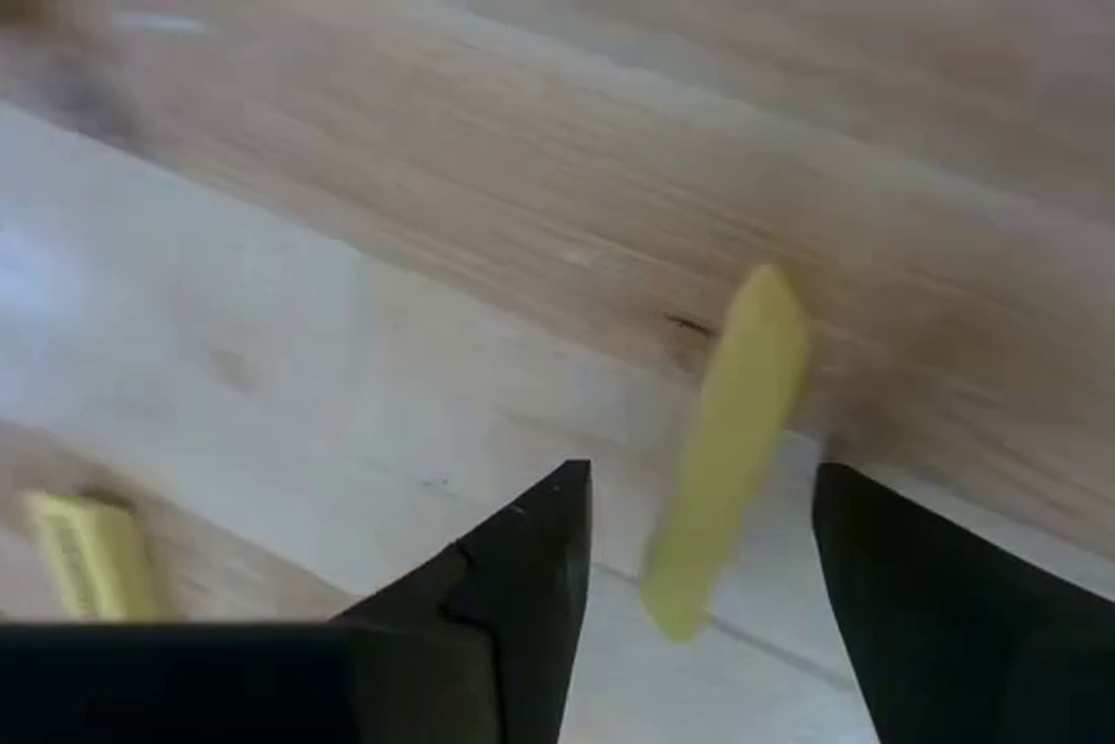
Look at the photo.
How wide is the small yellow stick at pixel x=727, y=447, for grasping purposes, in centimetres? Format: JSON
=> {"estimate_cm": 1.5}
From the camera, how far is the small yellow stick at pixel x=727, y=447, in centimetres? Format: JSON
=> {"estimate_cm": 11.3}
